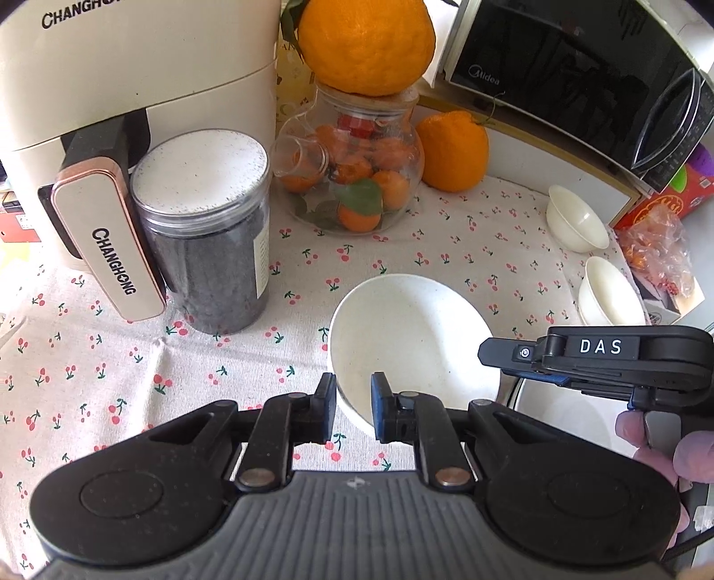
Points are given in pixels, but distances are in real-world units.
> need distance the spot at (337,263) to the spot at (597,441)
~29.4 centimetres
> If I'm looking through this camera, how far away is the spot at (77,278)?
~21.2 centimetres
> Can you tell how far the spot at (411,59) is from the camera?
~16.4 centimetres
> In this image, which is closer: the spot at (337,263) or the spot at (495,267)?
the spot at (337,263)
